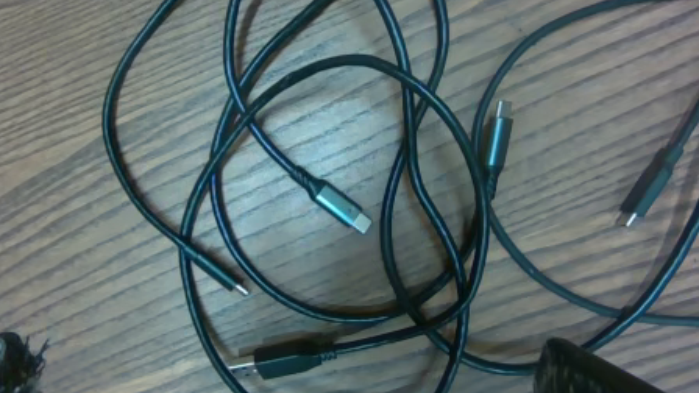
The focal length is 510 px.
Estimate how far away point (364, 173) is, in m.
0.24
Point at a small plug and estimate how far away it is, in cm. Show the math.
Position in the image: (651, 181)
Edges: (622, 225), (675, 148)
Apparent span = √((675 - 622)² + (225 - 148)²) = 93 px
Actual span ≈ 4.1 cm
Distance = focal length · actual span / apparent span = 510 · 4.1 / 93 = 22.5 cm
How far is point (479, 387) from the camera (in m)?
0.23
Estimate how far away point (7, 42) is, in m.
0.26
